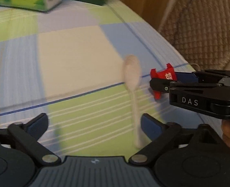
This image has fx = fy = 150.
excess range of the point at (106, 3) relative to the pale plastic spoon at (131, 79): 18.2 cm
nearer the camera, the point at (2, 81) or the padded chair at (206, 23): the point at (2, 81)
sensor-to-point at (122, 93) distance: 23.2 cm
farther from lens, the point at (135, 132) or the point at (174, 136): the point at (135, 132)
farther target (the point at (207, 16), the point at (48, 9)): the point at (207, 16)
